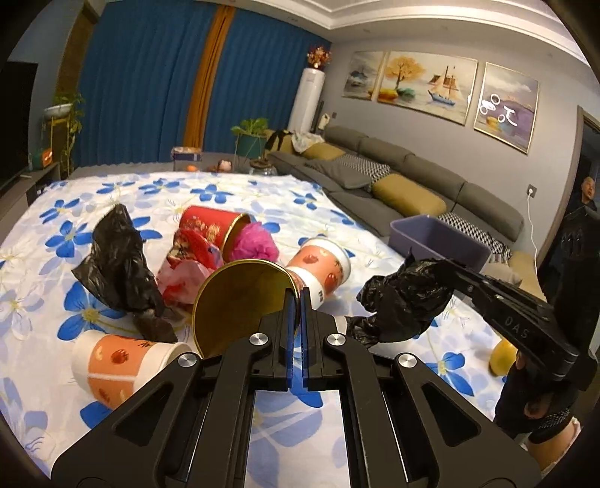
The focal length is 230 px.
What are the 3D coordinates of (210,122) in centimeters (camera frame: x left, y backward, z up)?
(121.1, -272.7, 161.3)

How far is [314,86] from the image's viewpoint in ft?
9.263

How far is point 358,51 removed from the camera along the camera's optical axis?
2395mm

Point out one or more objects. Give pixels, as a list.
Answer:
- yellow fruit (503, 356)
- person (585, 195)

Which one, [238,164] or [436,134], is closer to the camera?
[238,164]

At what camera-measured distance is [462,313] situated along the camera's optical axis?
12.43 inches

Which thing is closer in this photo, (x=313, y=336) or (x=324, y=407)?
(x=313, y=336)

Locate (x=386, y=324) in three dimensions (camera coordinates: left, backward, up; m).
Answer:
(-0.080, -0.184, -0.076)

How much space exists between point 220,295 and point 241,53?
3486 mm

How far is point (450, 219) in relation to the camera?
1.419 meters

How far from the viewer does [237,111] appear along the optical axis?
9.290 ft

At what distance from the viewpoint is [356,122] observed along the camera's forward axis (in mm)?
2687

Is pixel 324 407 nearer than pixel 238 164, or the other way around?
pixel 324 407

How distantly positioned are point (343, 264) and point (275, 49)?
362.5 centimetres

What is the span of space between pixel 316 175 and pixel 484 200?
150.0 centimetres

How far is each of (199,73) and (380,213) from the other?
2849 millimetres

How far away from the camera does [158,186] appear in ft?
1.434

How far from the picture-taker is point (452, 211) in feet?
5.296
